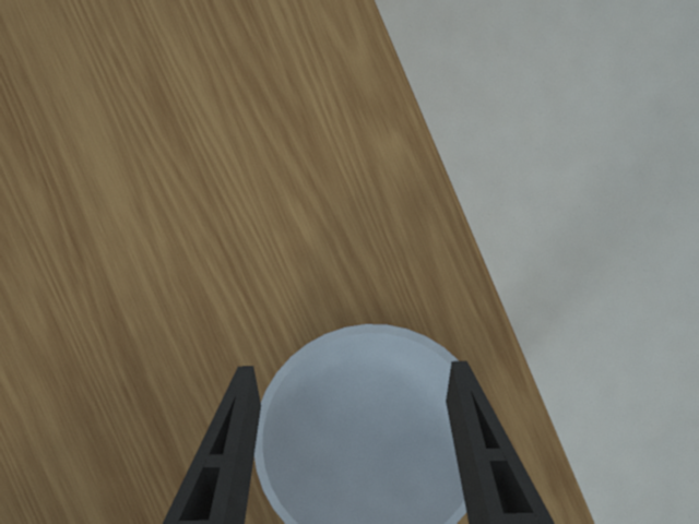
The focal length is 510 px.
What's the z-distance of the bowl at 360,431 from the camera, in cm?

The depth is 19.2 cm.

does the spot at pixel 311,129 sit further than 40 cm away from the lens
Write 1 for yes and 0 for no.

0

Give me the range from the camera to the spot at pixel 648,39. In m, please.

About 1.087 m.

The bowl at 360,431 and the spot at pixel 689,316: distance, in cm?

About 116.1 cm.

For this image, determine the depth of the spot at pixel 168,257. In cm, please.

19.3 cm, roughly.

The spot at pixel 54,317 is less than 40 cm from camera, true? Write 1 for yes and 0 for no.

1

